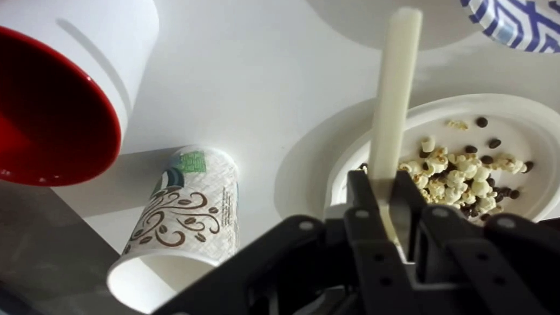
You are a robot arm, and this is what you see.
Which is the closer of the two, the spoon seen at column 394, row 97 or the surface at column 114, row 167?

The spoon seen at column 394, row 97.

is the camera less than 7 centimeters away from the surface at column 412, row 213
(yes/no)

No.

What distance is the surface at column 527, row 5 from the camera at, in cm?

Approximately 23.2 centimeters.

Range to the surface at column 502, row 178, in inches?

Approximately 14.0 inches.

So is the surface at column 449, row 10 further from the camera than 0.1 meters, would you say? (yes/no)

Yes.

